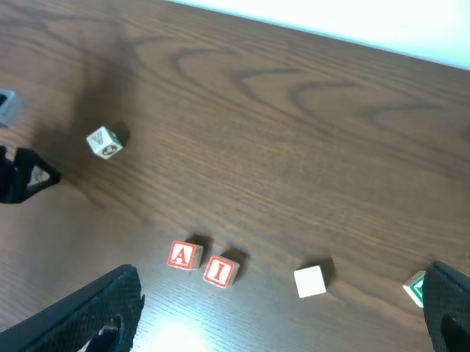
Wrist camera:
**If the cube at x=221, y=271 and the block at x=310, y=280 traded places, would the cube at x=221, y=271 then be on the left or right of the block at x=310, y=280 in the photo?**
Right

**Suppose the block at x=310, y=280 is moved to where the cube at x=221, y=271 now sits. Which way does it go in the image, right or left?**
Left

